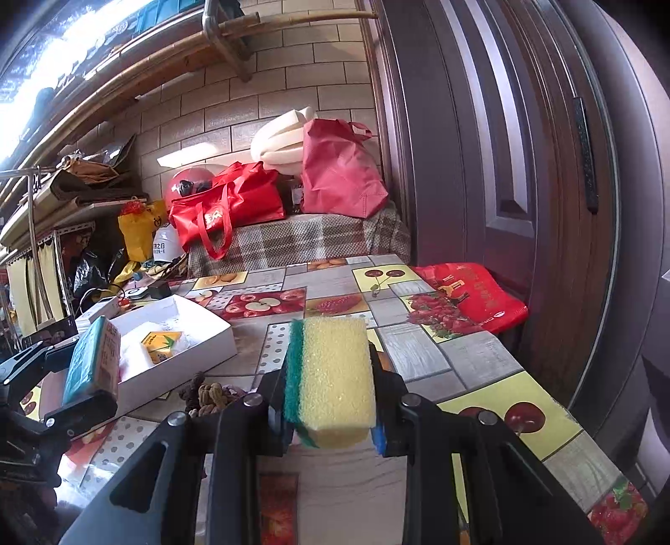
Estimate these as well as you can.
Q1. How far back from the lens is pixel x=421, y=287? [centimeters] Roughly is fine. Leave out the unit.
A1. 45

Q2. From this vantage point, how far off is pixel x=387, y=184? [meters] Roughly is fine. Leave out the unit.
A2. 0.86

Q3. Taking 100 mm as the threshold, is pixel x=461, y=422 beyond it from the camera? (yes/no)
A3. no

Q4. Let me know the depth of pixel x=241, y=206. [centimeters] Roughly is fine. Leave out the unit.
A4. 73

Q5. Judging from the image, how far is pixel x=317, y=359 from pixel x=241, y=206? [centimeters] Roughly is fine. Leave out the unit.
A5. 75

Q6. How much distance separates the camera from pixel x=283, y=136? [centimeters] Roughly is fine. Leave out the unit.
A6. 74

